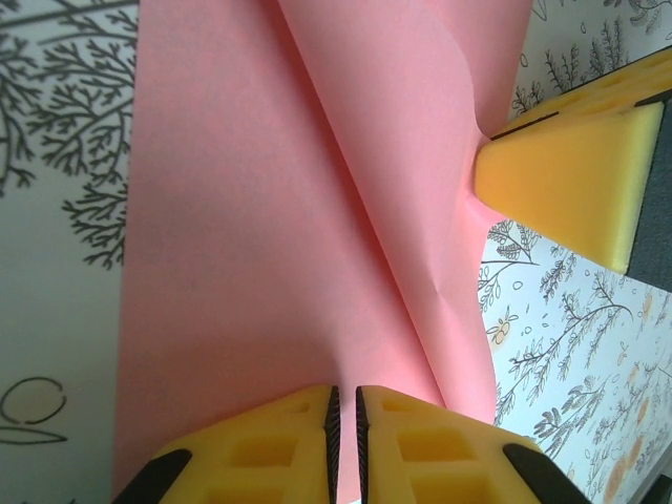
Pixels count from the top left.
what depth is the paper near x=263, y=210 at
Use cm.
7.4
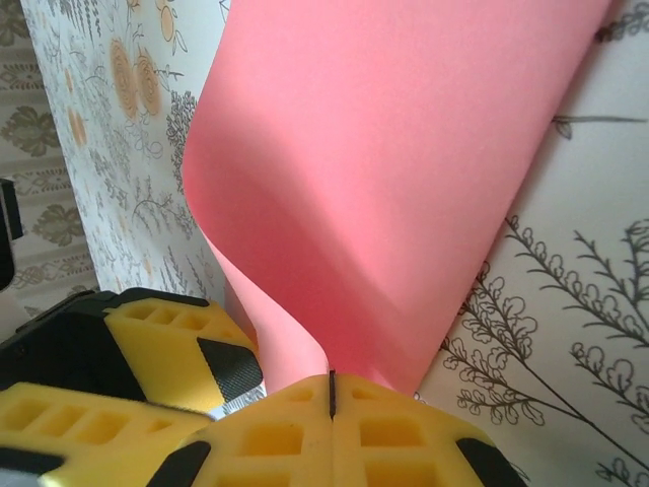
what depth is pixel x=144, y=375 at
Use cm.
15.4
